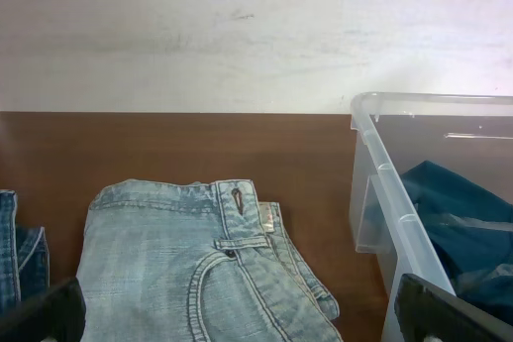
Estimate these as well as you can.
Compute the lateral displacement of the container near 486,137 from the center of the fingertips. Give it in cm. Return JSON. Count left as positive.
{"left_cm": -24}
